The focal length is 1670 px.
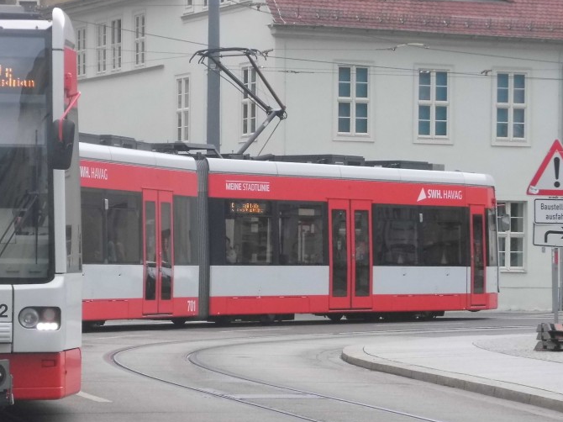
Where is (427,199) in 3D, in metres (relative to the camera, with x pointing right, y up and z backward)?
(3.07, 0.24, -35.27)

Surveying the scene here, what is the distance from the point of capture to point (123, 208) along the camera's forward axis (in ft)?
94.2

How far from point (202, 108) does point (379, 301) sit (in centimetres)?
1449

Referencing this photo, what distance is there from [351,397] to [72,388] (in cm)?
465

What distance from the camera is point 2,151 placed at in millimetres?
12545

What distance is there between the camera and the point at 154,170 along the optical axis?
2942cm

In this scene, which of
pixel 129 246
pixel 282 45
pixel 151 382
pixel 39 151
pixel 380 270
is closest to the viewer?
pixel 39 151

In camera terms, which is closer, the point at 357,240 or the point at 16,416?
the point at 16,416

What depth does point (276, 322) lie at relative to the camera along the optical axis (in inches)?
1382

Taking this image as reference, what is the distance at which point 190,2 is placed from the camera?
48.5 m

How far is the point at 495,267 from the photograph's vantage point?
122ft

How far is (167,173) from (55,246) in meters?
17.3

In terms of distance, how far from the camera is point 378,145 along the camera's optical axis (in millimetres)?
46372

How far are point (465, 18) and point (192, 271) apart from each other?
18.4m

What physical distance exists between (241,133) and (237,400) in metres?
30.2

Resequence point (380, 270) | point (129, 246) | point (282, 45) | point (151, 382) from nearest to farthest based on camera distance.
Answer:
1. point (151, 382)
2. point (129, 246)
3. point (380, 270)
4. point (282, 45)

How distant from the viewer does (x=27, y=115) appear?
12.6m

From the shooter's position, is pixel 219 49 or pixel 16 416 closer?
pixel 16 416

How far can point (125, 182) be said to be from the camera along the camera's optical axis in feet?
93.9

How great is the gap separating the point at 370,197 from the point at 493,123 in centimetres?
1424

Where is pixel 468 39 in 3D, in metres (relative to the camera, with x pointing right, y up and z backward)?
(5.23, 4.79, -46.82)

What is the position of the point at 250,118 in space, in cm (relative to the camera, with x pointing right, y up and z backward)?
(-84, 252, -4563)
